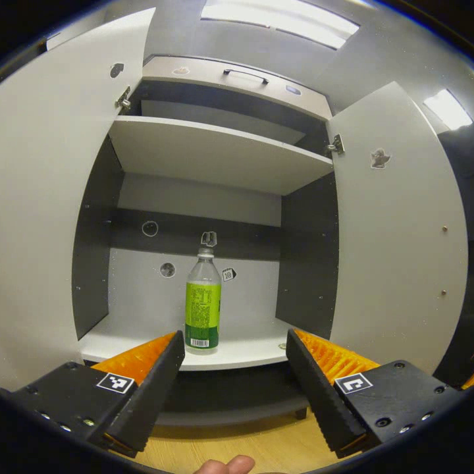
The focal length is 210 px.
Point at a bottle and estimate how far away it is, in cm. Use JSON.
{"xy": [203, 304], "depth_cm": 31.6}
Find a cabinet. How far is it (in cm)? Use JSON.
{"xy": [218, 151], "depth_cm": 39.4}
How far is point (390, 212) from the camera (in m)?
0.282
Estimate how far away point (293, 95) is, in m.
0.402
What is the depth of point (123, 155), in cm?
38.0
